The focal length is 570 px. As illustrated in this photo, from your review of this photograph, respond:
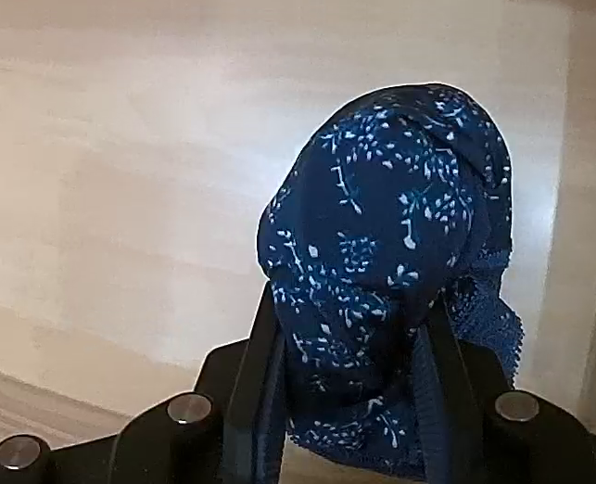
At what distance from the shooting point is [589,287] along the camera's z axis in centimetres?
17.2

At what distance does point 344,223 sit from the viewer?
0.332 ft

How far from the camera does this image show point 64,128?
0.191 metres

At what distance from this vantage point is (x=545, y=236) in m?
0.173

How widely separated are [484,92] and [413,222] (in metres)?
0.095

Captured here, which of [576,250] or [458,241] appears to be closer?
[458,241]

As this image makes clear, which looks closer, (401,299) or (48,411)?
(401,299)

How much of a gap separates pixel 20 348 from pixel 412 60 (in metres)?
0.175

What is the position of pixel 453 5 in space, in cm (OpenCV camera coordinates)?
(5.2, -7.9, 17.4)

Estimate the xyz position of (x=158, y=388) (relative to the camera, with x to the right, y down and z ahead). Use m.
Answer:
(-0.048, 0.051, 0.190)

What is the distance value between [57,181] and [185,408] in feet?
0.446

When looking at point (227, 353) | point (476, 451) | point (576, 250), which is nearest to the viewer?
point (476, 451)

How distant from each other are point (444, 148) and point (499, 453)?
5.6cm

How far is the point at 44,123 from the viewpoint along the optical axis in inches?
7.54

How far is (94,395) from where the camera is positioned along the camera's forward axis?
193mm

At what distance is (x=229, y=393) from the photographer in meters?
0.090

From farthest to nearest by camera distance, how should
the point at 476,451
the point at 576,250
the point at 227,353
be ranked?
the point at 576,250 → the point at 227,353 → the point at 476,451

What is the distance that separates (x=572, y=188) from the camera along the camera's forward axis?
17.1 centimetres

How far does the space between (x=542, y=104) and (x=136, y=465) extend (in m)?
0.162

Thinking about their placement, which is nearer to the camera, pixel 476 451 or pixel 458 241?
pixel 476 451

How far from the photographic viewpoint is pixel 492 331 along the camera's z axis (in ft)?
0.403

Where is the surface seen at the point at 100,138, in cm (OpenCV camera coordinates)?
(-6.9, -3.4, 18.9)

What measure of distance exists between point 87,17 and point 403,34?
11.5cm
